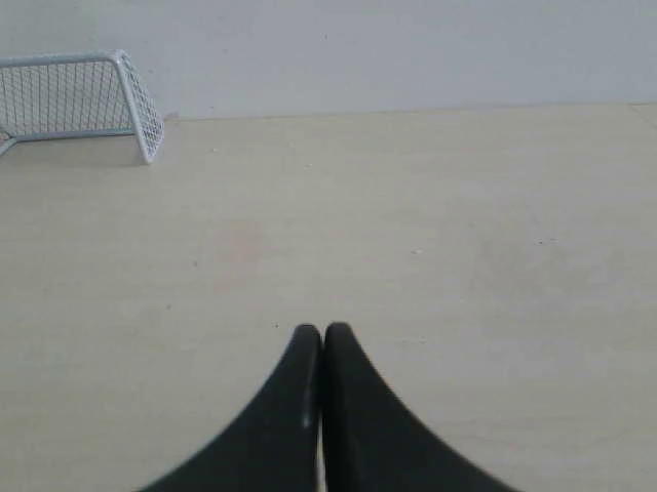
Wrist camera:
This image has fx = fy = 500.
Input: What is the distance between the camera and point <300, 214>?
Output: Along the camera's viewing axis, point <300, 214> is 478 mm out.
Input: Depth to the goal seen at <72, 97>, please.
Output: The image puts the goal seen at <72, 97> at a depth of 641 mm.
Input: So how far away from us is point <534, 371> in this picture?
Output: Point <534, 371> has a depth from the camera of 316 mm.
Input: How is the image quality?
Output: The image is a little soft and muted, with even, rather dim lighting.
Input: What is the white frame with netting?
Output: It looks like a small goal.
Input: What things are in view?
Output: A pale beige surface, a small white netted frame like a goal, a plain light wall and two dark gripper fingers are in view.
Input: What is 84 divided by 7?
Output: 84 divided by 7 is 12.
Input: What's the depth of point <166, 434> in this frame?
Output: The camera sees point <166, 434> at a depth of 292 mm.
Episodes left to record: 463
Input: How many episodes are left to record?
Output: There are 463 episodes left to record.
